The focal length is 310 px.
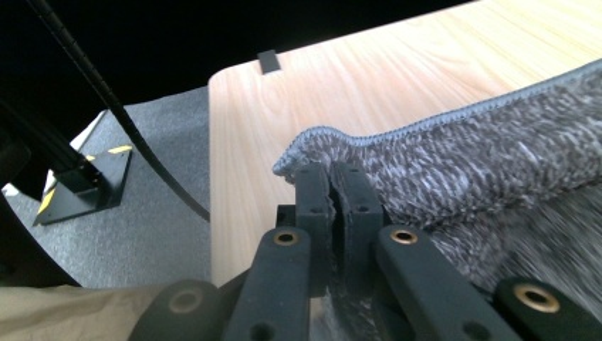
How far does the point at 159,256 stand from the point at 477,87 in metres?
1.057

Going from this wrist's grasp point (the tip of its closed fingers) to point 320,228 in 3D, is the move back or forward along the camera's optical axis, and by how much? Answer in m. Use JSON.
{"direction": "back", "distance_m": 0.034}

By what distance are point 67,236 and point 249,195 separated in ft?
4.219

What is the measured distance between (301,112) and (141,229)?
1.056 m

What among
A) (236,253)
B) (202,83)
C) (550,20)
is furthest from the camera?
(202,83)

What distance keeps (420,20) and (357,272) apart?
370 mm

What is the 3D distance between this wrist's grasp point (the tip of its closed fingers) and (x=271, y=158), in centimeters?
14.8

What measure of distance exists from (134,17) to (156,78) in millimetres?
248

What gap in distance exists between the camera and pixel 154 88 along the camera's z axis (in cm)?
129.8

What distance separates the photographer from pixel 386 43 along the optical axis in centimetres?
34.2

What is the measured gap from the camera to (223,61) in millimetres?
1203

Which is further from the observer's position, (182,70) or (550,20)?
(182,70)

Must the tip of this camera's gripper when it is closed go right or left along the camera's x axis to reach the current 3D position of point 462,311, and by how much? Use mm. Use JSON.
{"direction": "right", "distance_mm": 17}

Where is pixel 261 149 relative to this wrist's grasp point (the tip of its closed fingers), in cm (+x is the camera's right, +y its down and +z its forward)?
(-4.2, -2.4, 15.3)

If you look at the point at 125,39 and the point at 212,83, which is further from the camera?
the point at 125,39

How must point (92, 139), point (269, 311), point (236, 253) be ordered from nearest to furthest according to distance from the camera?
point (269, 311)
point (236, 253)
point (92, 139)

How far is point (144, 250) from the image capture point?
1062mm

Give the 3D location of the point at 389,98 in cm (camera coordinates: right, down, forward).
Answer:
(8.1, -6.5, 27.9)

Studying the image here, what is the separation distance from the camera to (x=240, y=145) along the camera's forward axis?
27.4 cm

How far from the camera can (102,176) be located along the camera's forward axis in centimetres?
134.1

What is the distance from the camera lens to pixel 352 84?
0.303 metres

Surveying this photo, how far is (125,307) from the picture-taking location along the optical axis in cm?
24.6

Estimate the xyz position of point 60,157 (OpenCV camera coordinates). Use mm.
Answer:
(-918, -50, 1171)

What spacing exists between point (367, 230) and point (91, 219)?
1.413m

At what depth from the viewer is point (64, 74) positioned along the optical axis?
1.218 metres

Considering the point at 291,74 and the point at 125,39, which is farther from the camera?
the point at 125,39

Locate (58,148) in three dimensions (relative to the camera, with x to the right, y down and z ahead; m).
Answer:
(-0.913, -0.082, 1.158)
